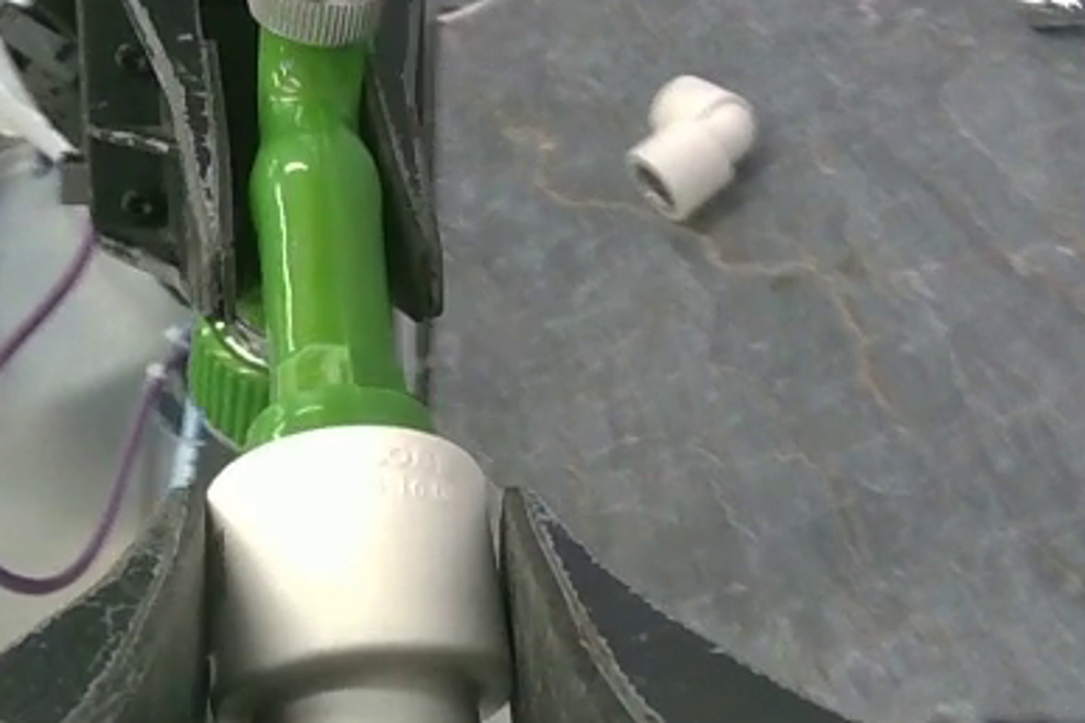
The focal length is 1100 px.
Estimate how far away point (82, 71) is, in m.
0.225
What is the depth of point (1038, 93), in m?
0.444
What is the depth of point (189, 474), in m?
0.536
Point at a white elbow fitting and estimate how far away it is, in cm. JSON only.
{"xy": [693, 149], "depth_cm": 47.1}
